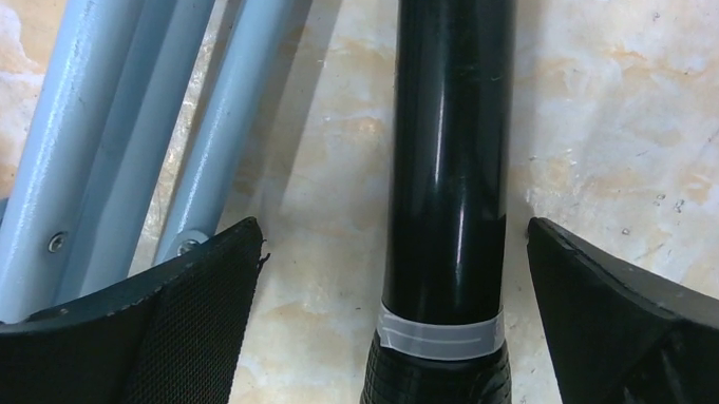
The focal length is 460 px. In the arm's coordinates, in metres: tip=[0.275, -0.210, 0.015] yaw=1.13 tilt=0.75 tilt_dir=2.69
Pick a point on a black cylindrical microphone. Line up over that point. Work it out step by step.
Black cylindrical microphone: pixel (437, 380)
Going straight down, the gripper lands at: (393, 229)
Gap right in the image ~ 0.011 m
Gap up in the image ~ -0.031 m
Image right, in the arm's axes = (cos(yaw), sin(yaw)) = (cos(1.13), sin(1.13)) = (0.427, 0.904)
Image up, in the arm's axes = (-sin(yaw), cos(yaw)) = (-0.904, 0.427)
Move = gap right * image right + gap up * image up = 0.011 * (0.427, 0.904) + (-0.031) * (-0.904, 0.427) = (0.033, -0.003) m
New position = tip + move = (0.275, -0.210) + (0.033, -0.003) = (0.308, -0.213) m
Distance to move = sqrt(0.033**2 + (-0.003)**2) = 0.033 m
Already lined up (within 0.02 m)? 0.033 >= 0.02, so no
